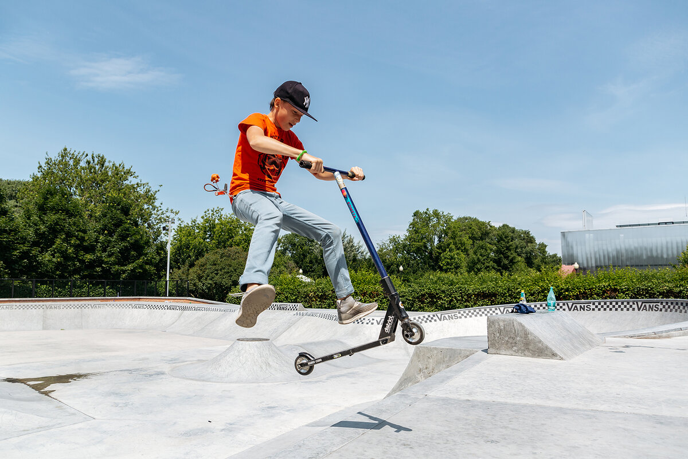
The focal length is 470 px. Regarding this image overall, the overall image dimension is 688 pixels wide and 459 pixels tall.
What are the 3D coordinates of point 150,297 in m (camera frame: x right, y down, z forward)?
(-14.59, 5.10, 35.41)

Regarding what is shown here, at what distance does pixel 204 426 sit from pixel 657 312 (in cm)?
1814

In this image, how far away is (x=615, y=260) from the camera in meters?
49.3

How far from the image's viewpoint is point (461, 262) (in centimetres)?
6225

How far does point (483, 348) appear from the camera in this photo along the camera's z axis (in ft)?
26.8

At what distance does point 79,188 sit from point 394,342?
50.1 metres

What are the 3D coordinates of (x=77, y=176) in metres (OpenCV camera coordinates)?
(-30.58, -6.04, 53.81)

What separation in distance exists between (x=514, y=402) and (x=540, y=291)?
61.3 feet

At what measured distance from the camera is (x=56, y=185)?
164ft

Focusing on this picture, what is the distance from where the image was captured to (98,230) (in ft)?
144

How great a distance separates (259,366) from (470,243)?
6673 centimetres

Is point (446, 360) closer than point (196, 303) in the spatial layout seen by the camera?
Yes

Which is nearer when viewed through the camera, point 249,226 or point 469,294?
point 469,294

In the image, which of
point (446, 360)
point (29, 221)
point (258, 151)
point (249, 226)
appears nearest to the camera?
point (258, 151)

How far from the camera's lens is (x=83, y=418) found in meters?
7.57

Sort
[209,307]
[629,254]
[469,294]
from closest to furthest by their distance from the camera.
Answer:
[469,294] < [209,307] < [629,254]

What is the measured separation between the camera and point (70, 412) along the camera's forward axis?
26.0 feet

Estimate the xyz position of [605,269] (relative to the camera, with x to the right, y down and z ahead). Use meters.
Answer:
(26.57, 4.03, 47.78)

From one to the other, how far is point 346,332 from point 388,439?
15047 mm

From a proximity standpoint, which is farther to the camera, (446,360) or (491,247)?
(491,247)

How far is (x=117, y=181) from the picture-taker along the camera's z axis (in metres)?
55.7

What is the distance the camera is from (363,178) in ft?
13.5

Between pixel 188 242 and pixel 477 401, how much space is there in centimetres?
5764
